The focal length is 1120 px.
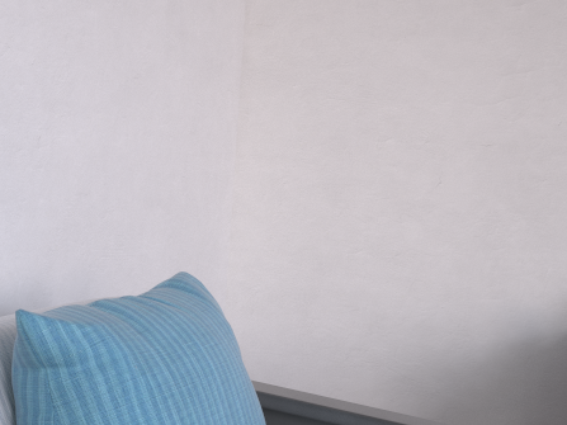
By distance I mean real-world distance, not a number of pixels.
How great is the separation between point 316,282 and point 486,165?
1.81 ft

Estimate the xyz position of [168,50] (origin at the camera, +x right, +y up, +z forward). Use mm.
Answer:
(-260, 366, 2513)

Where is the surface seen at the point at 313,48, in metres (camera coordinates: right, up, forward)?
(0.08, 0.45, 3.05)

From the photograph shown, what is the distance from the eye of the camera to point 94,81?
6.99 feet

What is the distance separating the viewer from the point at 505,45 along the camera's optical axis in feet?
9.64

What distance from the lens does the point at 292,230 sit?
309 cm

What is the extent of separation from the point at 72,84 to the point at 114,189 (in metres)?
0.31

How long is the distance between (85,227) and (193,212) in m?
0.66

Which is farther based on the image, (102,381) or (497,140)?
(497,140)

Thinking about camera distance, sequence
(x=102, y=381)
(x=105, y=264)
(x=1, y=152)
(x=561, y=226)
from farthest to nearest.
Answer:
(x=561, y=226)
(x=105, y=264)
(x=1, y=152)
(x=102, y=381)

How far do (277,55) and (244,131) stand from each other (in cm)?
23

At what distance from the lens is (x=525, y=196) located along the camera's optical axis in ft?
9.65

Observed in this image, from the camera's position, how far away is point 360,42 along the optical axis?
3025 mm

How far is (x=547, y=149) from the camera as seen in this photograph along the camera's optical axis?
292 cm

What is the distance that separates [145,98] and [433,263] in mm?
991

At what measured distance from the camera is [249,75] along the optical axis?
10.2 feet

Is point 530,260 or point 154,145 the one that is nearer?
point 154,145

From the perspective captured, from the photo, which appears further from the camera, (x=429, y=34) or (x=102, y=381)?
(x=429, y=34)

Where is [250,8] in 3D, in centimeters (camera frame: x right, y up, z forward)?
(-9, 56, 309)

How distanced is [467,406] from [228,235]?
0.78 m

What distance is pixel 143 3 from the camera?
234 centimetres

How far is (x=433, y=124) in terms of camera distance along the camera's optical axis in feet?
9.80

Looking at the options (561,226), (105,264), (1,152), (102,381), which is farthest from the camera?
(561,226)
